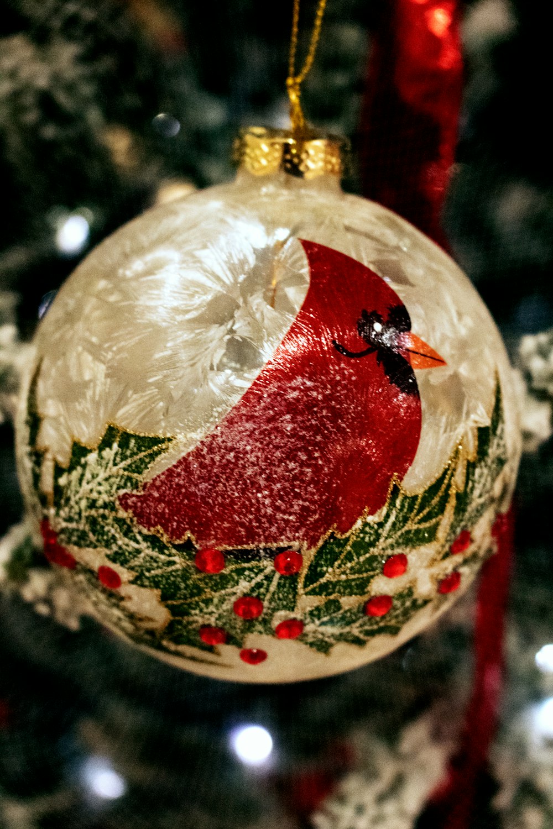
The camera is separated from the ornament cap at 290,152 by 155 mm.
A straight line from the ornament cap at 290,152 to the surface at 505,269 would be 73 mm long.
In camera coordinates, the round ornament at 267,423 has a depth of 134 mm.
The picture puts the surface at 43,37 at a depth of 193 mm.
The camera is separated from the surface at 80,47 by 195 mm.
The surface at 505,269 has a depth from the camera of 208 mm.
